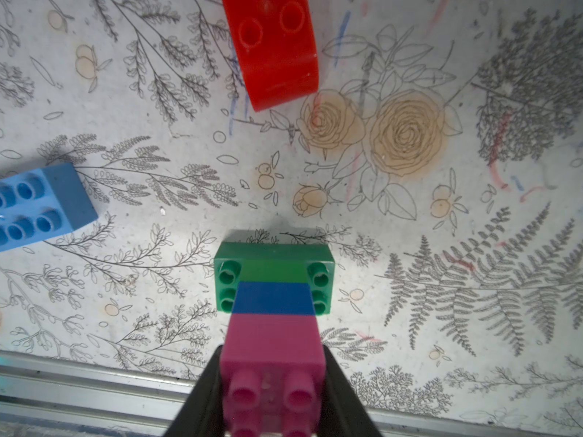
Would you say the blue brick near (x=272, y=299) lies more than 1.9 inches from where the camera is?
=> yes
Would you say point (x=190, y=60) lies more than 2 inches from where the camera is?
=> yes
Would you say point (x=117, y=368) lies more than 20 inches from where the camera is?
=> no
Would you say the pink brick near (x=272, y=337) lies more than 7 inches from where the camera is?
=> no
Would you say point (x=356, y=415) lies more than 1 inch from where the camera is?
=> yes
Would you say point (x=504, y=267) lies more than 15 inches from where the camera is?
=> no
